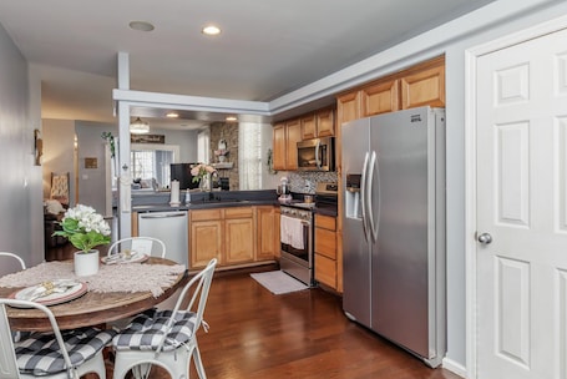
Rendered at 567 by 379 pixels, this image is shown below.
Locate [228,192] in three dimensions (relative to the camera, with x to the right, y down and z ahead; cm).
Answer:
(-85, 4, 547)

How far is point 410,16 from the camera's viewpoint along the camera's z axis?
2.88 meters

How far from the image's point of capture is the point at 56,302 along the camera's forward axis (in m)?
1.65

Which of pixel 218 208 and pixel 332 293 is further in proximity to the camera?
pixel 218 208

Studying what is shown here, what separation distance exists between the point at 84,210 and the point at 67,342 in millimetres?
715

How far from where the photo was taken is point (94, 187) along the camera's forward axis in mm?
9091

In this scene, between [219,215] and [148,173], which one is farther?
[148,173]

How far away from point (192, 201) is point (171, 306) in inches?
76.3

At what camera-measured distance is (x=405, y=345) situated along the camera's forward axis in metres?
2.69

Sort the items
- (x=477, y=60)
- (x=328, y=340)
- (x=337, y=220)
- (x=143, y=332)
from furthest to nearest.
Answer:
(x=337, y=220)
(x=328, y=340)
(x=477, y=60)
(x=143, y=332)

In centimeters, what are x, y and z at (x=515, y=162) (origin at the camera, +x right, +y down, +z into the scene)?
(134, -16, 212)

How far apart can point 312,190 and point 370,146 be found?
2.27 metres

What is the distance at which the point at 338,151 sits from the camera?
13.0 feet

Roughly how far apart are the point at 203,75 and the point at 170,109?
77cm

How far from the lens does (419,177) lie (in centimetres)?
253

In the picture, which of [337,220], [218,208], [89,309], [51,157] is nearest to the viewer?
[89,309]

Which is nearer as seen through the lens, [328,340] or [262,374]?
[262,374]

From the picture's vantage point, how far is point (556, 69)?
1.91 m

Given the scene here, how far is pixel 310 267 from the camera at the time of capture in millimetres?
4180

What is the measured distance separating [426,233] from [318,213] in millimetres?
1624

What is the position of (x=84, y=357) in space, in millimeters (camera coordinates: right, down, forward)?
(-958, 801, 1712)

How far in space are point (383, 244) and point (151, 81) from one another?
375 centimetres

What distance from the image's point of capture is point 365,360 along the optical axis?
2604mm
